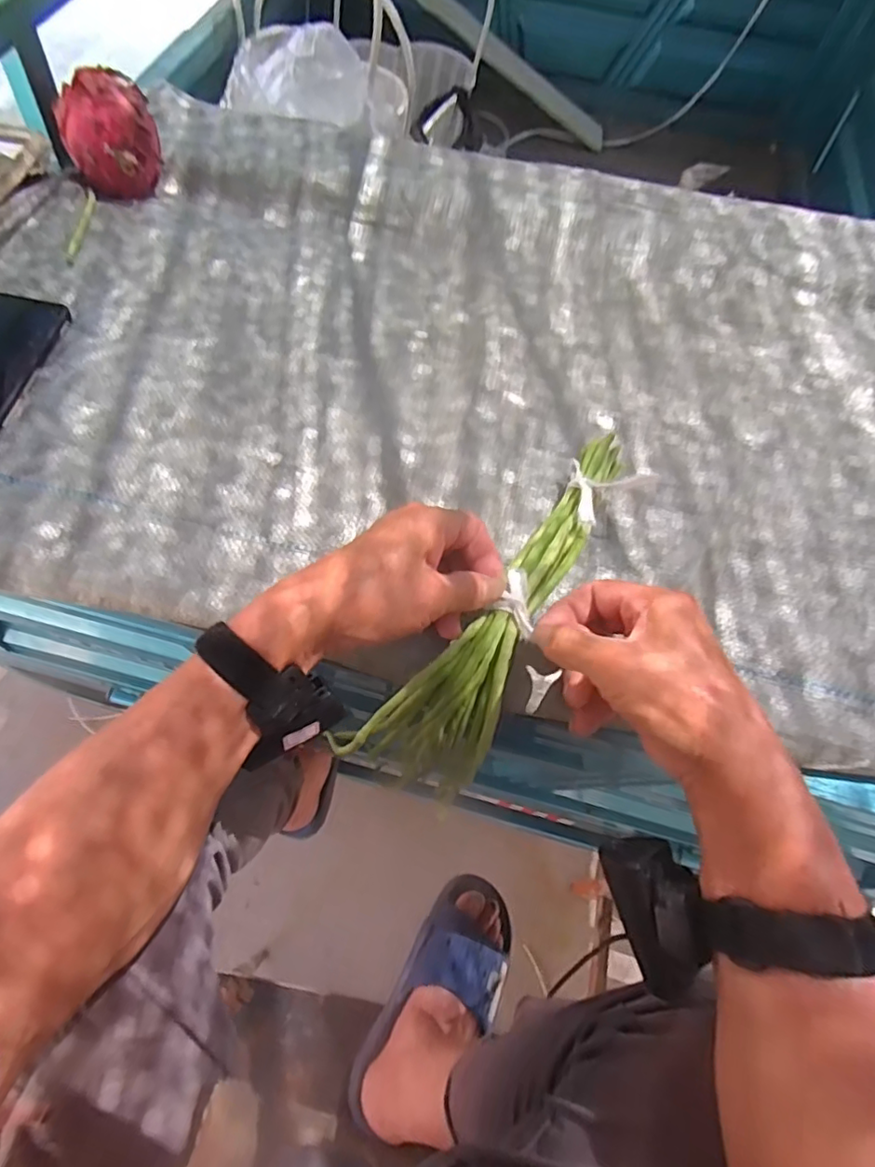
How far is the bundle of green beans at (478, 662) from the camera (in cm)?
41.1
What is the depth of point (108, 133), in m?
0.553
